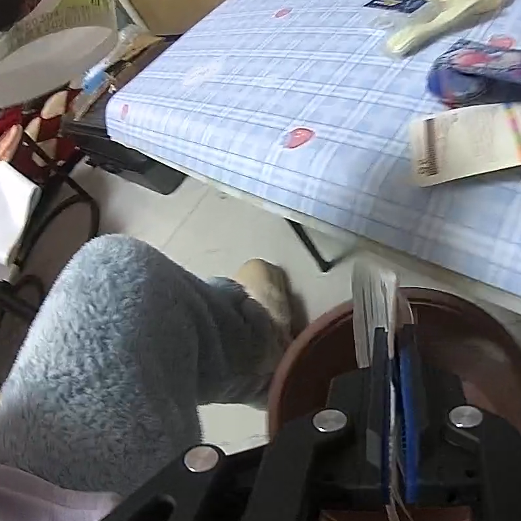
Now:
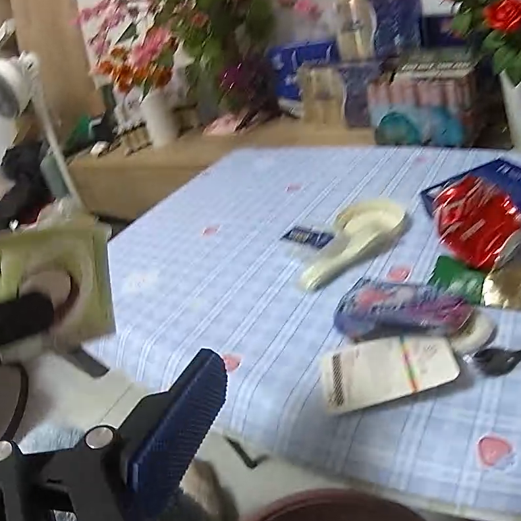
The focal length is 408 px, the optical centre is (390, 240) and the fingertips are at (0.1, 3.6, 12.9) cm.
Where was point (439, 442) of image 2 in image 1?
out of view
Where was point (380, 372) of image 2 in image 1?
[482, 139]
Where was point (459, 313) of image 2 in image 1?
out of view
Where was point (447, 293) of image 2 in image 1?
out of view
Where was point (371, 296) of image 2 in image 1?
[471, 57]
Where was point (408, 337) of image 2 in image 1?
[515, 104]
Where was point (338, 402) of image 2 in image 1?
[431, 172]
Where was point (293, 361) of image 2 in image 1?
[377, 129]
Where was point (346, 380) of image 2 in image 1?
[440, 146]
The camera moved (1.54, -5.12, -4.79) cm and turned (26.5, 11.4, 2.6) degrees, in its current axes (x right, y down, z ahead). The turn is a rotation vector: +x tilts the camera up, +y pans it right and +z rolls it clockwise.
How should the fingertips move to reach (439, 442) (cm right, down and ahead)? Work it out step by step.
In image 1: out of view, so can't triangulate
Depth by eye ~ 27.7 cm
Right of the camera ~ 3.7 cm
Down from the camera ~ 15.2 cm
From the fingertips = (right, down, depth) - fingertips = (3.7, 15.2, 27.7) - (0.1, 3.6, 12.9) = (3.6, 11.6, 14.8) cm
Between the fingers? no
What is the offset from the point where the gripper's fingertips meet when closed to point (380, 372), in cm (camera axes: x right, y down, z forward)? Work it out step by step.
In image 1: (482, 139)
Lens distortion: too large to triangulate
Depth by eye ~ 31.9 cm
Right of the camera ~ -0.8 cm
Down from the camera ~ 10.7 cm
From the fingertips = (right, down, depth) - fingertips = (-0.8, 10.7, 31.9) - (0.1, 3.6, 12.9) = (-0.9, 7.1, 19.0) cm
Between the fingers? no
